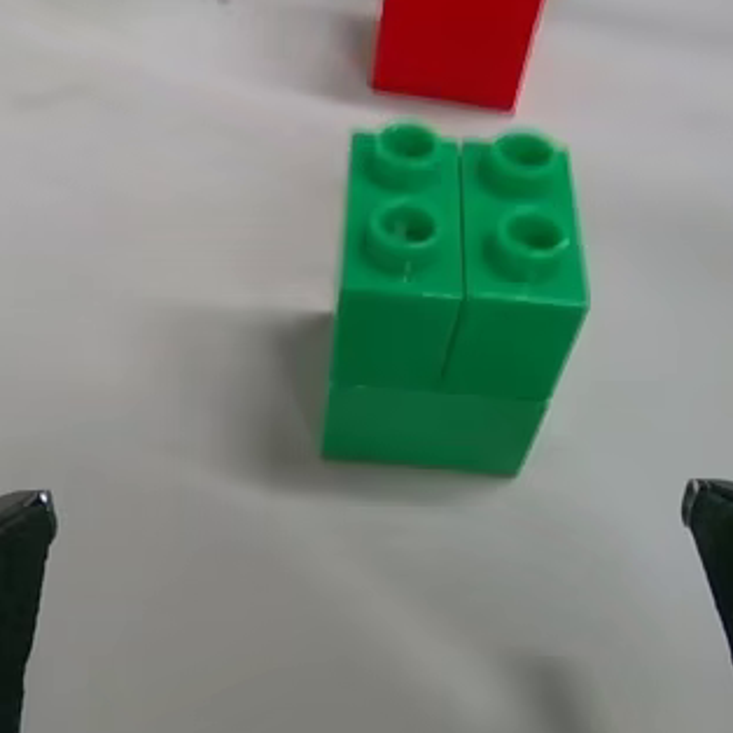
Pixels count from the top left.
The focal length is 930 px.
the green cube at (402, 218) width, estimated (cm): 1.5
